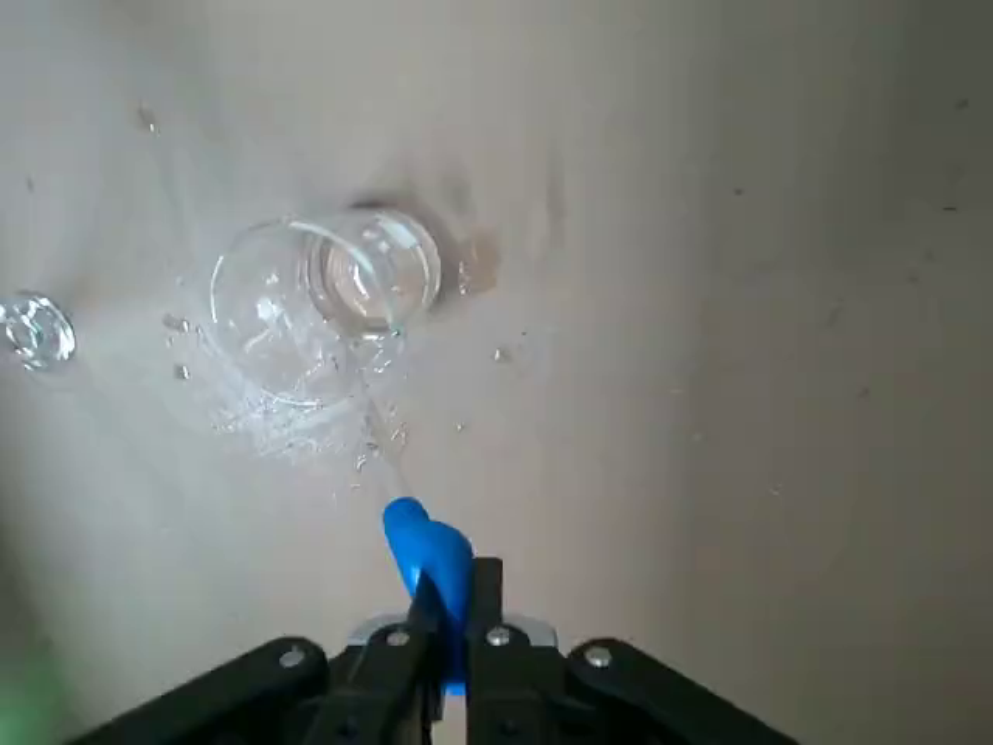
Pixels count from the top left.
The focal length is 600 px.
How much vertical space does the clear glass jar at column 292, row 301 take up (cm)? 11.5
